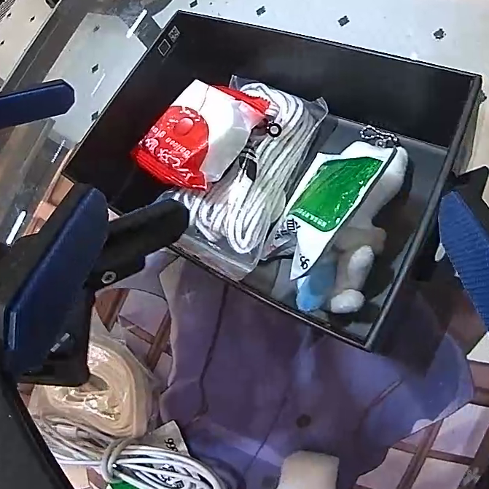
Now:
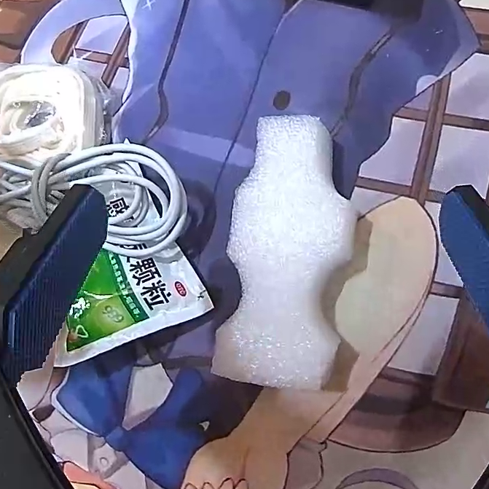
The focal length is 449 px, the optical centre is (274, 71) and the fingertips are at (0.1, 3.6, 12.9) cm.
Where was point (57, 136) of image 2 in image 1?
[114, 411]
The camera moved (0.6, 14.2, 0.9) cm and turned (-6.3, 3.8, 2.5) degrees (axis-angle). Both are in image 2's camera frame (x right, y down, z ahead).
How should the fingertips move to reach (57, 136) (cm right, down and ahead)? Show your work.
Same point in image 1: (114, 411)
Lens distortion: too large to triangulate
Depth by eye ≈ 18.9 cm
Right of the camera ≈ -10.1 cm
Down from the camera ≈ 3.0 cm
Offset = (right, down, depth) − fingertips = (-10.1, 3.0, 18.9) − (0.1, 3.6, 12.9) = (-10.2, -0.6, 6.0) cm
If I closed now, would that point be between the fingertips? no
